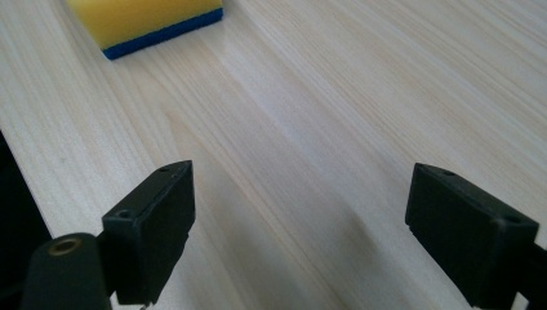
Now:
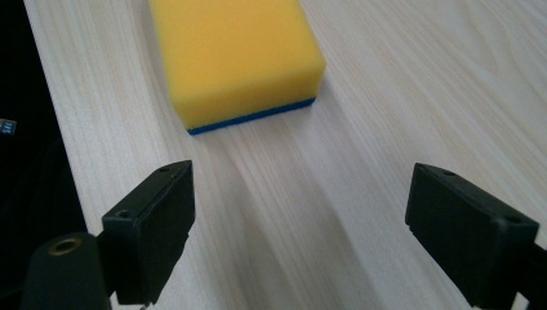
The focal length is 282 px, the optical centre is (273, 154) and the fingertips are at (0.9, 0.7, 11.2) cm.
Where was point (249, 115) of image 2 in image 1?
[161, 31]
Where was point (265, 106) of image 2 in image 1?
[173, 18]
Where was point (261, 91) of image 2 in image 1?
out of view
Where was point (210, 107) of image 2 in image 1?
[117, 19]
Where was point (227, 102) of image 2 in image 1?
[133, 12]
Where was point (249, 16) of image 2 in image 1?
out of view
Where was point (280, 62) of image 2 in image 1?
out of view
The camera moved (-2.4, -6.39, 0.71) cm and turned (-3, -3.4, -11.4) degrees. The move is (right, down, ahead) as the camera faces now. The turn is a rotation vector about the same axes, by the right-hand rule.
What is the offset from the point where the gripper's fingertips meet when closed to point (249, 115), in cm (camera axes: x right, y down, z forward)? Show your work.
In image 1: (161, 31)
Lens distortion: small
With the camera's turn undone = (161, 31) rotated by (3, 3.4, 11.4) degrees = (205, -3)
Disparity in y = -3 − 115 = -118 px
Pixels from centre = -3 − 154 = -157 px
Depth = (focal length × move down − pixels from centre × move ahead) / disparity = (282 × (-6.39) − (-157) × 0.71) / (-118) = (-1801.98 − (-111.47)) / (-118) = -1690.51 / (-118) = 14.3 cm
Right of the camera = (x − centre x) × depth / focal length = (249 − 273) × 14.3 / 282 = -1.2 cm
Down from the camera = (y − centre y) × depth / focal length = (115 − 154) × 14.3 / 282 = -2.0 cm
From the fingertips = (right, down, depth) − fingertips = (-1.2, -2.0, 14.3) − (0.9, 0.7, 11.2) = (-2.1, -2.7, 3.1) cm
Is that point where the fingertips would close? no
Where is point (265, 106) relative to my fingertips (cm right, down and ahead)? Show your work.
In image 1: (173, 18)
Lens distortion: small
With the camera's turn undone = (173, 18) rotated by (3, 3.4, 11.4) degrees = (219, -14)
Disparity in y = -14 − 106 = -120 px
Pixels from centre = -14 − 154 = -168 px
Depth = (focal length × move down − pixels from centre × move ahead) / disparity = (282 × (-6.39) − (-168) × 0.71) / (-120) = (-1801.98 − (-119.28)) / (-120) = -1682.7 / (-120) = 14.0 cm
Right of the camera = (x − centre x) × depth / focal length = (265 − 273) × 14.0 / 282 = -0.4 cm
Down from the camera = (y − centre y) × depth / focal length = (106 − 154) × 14.0 / 282 = -2.4 cm
From the fingertips = (right, down, depth) − fingertips = (-0.4, -2.4, 14.0) − (0.9, 0.7, 11.2) = (-1.3, -3.1, 2.8) cm
Is that point where the fingertips would close? no
